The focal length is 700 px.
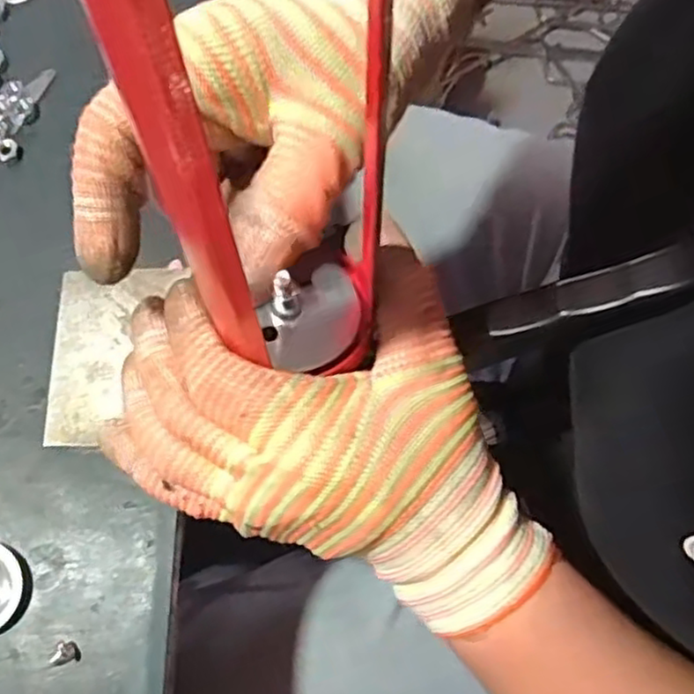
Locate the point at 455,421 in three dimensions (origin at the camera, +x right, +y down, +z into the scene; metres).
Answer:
(0.035, 0.025, 0.226)

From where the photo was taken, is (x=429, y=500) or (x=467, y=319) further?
(x=467, y=319)

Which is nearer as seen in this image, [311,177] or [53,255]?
[311,177]

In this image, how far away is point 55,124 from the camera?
1.047ft

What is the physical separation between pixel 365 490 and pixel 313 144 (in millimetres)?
105

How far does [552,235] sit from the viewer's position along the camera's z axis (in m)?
0.481

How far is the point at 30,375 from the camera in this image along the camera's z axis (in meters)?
0.276

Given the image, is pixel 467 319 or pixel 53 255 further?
pixel 53 255

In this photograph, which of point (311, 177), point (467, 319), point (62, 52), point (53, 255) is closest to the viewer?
point (311, 177)

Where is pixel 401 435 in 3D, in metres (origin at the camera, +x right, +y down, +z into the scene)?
(0.016, 0.028, 0.216)

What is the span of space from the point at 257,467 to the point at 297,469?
0.014 metres

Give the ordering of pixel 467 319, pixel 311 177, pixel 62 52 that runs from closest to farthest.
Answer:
pixel 311 177, pixel 467 319, pixel 62 52

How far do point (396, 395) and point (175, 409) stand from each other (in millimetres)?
71

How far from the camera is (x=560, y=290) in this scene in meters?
0.241

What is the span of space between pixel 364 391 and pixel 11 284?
169mm

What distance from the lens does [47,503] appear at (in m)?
0.258

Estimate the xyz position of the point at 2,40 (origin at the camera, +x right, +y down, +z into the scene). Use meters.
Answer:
(-0.160, -0.140, 0.335)

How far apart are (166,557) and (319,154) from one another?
15.1 centimetres

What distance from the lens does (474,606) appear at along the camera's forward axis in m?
0.229

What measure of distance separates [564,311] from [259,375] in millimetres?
103

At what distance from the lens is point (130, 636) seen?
0.240 metres

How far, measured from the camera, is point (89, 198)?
204 mm

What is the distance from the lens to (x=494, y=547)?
22.7cm
